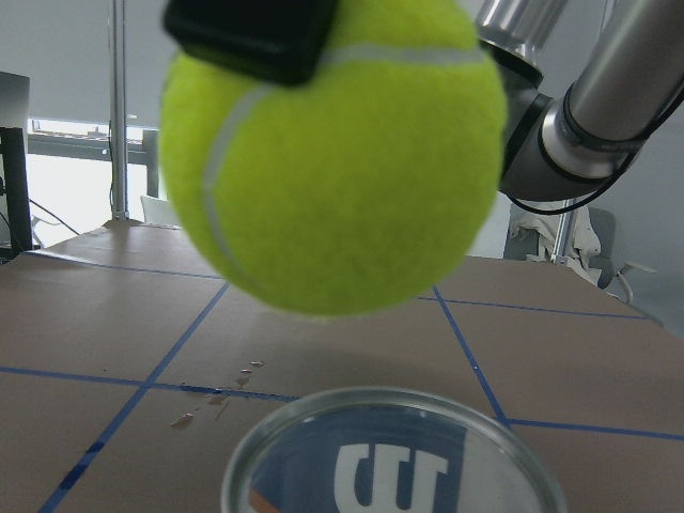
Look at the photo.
What's the range from the camera to the yellow-green tennis ball seen at (x=330, y=159)? Answer in a sentence.
In this image, the depth of the yellow-green tennis ball seen at (x=330, y=159) is roughly 8.5 centimeters.
Pixel (x=543, y=322) or pixel (x=201, y=28): which one is farther away from the camera? Answer in a sentence.
From the camera's viewpoint, the farther of pixel (x=543, y=322) and pixel (x=201, y=28) is pixel (x=543, y=322).
Please report the distance between the lens and pixel (x=141, y=375). Answer in a sentence.
From the look of it, pixel (x=141, y=375) is 57.0 centimeters from the camera.
